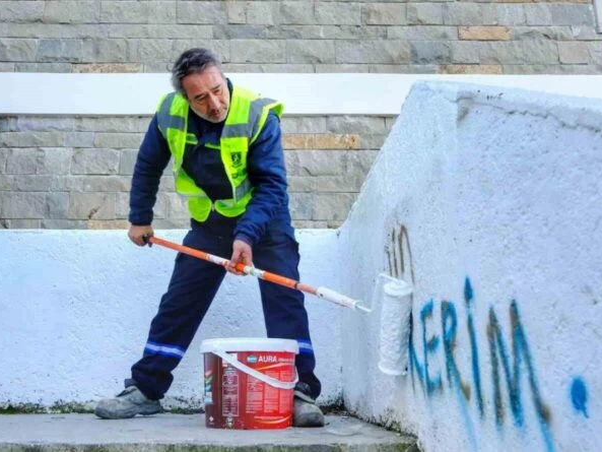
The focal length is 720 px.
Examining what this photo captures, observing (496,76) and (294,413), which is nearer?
(294,413)

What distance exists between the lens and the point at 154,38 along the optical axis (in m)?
5.68

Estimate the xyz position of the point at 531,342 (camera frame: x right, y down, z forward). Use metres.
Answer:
(0.44, 0.22, 1.40)

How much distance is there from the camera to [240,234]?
2830 mm

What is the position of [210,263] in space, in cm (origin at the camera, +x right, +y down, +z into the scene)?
(-40, 17, 317)

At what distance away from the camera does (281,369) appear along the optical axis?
8.74ft

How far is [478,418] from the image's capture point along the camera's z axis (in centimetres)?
169

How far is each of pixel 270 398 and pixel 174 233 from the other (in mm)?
1306

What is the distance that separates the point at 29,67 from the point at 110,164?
105cm

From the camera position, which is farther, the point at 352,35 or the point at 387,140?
the point at 352,35

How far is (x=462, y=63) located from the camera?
19.1 feet

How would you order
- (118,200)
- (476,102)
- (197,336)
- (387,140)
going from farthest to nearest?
(118,200) → (197,336) → (387,140) → (476,102)

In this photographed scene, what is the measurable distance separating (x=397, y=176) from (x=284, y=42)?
351 cm

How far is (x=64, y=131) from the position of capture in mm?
5480

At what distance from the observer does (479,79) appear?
574cm

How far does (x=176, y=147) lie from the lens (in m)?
3.06

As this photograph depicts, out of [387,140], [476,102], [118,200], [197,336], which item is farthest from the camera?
[118,200]

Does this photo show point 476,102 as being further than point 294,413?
No

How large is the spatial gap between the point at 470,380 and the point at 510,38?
4724mm

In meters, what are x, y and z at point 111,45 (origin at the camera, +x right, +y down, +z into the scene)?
(-1.51, -1.44, 5.65)

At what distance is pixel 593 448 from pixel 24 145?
5.08 metres

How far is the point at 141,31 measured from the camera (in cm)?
568

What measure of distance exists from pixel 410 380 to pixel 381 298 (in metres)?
0.45
